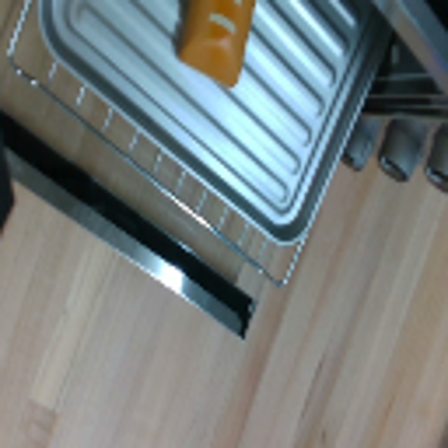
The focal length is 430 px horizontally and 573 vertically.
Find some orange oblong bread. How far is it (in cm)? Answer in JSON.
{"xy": [215, 36], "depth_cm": 33.7}
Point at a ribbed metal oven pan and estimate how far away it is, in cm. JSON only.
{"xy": [264, 131], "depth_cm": 38.4}
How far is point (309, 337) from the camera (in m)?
0.529
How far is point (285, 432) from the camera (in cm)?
53.5
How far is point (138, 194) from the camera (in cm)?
44.3
